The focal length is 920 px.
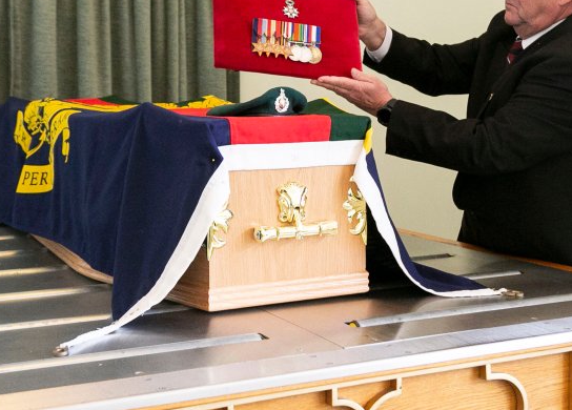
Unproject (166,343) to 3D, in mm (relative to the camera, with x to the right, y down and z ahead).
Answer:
(-163, 189, 1251)

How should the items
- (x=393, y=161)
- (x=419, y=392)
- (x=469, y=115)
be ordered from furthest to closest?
(x=393, y=161), (x=469, y=115), (x=419, y=392)

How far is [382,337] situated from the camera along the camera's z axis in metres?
1.27

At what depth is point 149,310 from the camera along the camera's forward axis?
4.71 feet

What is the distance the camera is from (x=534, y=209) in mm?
1889

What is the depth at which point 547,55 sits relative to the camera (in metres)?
1.90

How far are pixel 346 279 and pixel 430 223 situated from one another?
2.16 m

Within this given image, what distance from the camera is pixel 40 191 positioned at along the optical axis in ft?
6.62

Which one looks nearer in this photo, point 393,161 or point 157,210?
point 157,210

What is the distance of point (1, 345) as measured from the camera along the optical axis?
3.99 feet

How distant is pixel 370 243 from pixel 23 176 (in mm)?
931

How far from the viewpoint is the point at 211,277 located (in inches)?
54.8

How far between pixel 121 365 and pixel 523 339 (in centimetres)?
55

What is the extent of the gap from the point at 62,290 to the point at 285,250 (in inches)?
16.1

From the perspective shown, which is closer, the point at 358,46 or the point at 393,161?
the point at 358,46

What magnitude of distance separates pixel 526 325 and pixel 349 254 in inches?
12.8

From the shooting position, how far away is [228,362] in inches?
45.3

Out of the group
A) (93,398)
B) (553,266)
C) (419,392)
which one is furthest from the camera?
(553,266)

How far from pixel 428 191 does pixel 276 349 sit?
98.0 inches

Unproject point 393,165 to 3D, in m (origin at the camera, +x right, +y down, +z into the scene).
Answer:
(0.41, -0.15, 3.53)

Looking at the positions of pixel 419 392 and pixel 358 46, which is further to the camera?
pixel 358 46

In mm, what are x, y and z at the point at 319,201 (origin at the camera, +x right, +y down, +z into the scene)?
(54, -6, 1484)

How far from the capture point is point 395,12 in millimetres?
3478
